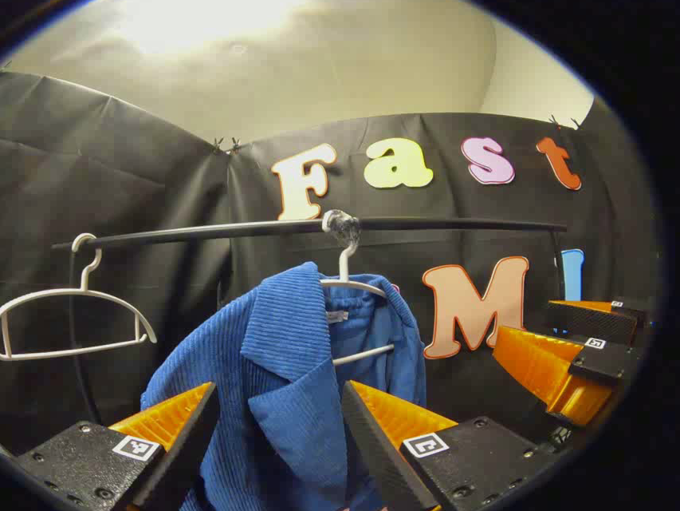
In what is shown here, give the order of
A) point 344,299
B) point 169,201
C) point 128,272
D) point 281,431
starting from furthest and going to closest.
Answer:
1. point 169,201
2. point 128,272
3. point 344,299
4. point 281,431

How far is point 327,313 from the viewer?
28.1cm

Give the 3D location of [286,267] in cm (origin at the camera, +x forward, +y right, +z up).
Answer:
(88.4, -18.8, -4.6)

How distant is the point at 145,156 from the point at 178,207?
25.3 centimetres

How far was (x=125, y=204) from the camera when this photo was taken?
53.0 centimetres

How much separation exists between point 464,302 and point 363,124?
2.811 feet

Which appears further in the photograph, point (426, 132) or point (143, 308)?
point (426, 132)

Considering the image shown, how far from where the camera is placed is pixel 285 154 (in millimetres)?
1047

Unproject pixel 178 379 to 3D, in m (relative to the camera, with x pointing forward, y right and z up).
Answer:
(0.120, -0.098, -0.091)

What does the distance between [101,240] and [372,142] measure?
961mm

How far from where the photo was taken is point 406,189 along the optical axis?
0.827m

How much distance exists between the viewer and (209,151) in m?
1.013

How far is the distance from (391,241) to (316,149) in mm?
528

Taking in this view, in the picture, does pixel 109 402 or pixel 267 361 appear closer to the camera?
pixel 267 361

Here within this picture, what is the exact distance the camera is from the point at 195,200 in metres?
0.871

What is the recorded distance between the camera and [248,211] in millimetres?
1018

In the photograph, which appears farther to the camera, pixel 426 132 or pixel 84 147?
pixel 426 132

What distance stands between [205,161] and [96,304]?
33.70 inches

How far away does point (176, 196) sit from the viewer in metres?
0.761

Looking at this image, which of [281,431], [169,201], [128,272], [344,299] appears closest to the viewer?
[281,431]

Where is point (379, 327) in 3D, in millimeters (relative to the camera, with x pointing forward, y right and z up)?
(337, 58, -110)

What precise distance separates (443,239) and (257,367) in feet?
2.314

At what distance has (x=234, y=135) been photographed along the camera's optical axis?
1232mm
